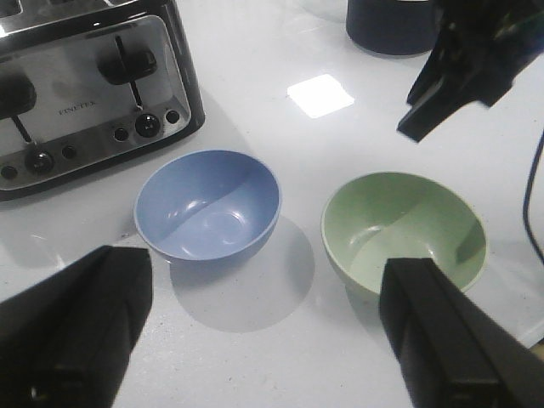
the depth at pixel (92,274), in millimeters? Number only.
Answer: 94
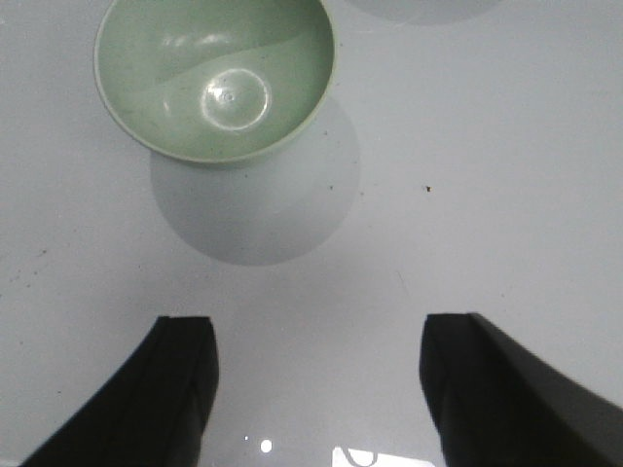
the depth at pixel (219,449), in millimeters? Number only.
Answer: 273
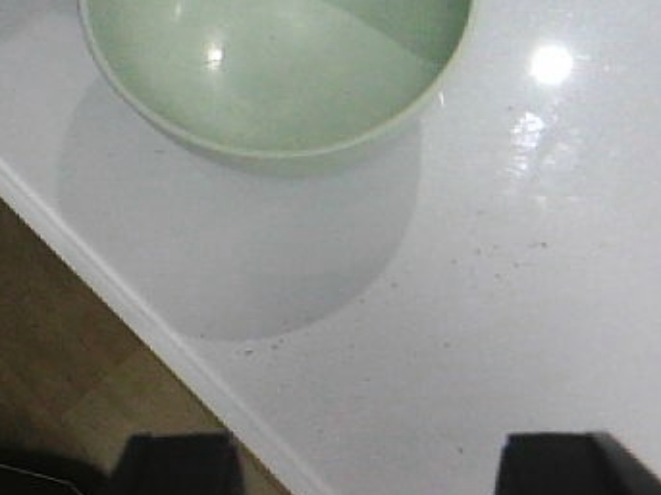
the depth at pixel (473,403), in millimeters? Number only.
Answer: 334
